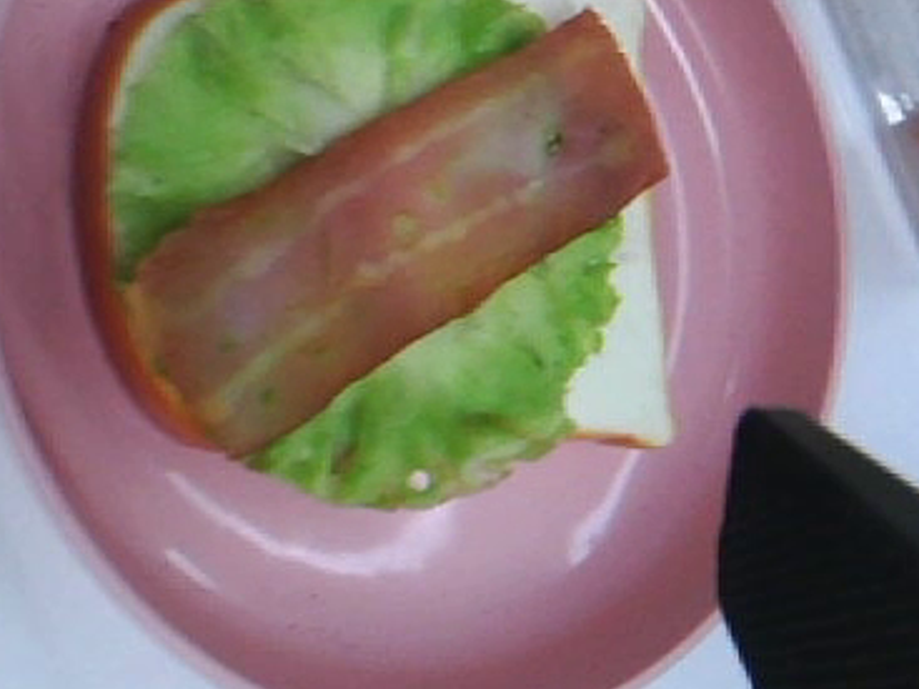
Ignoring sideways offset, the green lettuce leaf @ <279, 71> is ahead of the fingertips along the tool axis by 138 millimetres.
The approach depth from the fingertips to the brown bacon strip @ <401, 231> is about 126 millimetres.
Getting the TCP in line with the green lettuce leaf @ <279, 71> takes 6 millimetres left and 5 millimetres up.
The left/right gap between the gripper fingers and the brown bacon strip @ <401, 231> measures 18 millimetres right.
